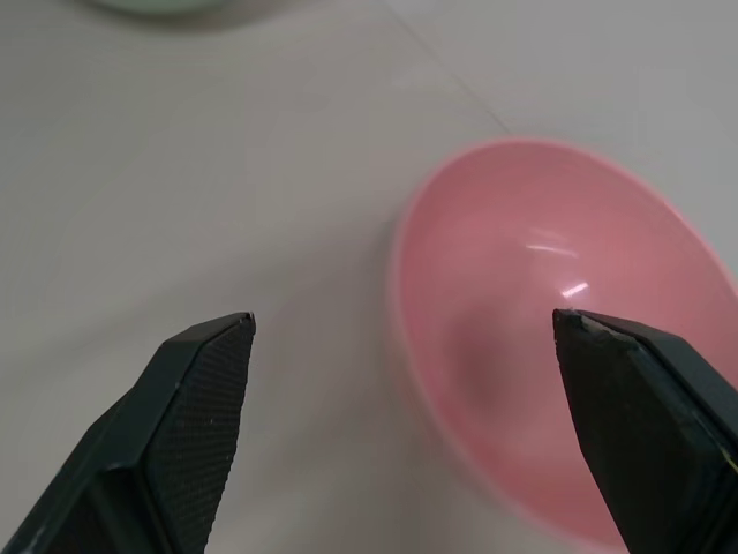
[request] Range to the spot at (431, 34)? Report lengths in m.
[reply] 0.288
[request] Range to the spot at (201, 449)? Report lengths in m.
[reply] 0.071
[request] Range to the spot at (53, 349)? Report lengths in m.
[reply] 0.154
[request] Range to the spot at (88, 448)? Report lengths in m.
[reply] 0.060
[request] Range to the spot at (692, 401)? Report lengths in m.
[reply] 0.064
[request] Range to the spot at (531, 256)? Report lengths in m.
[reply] 0.207
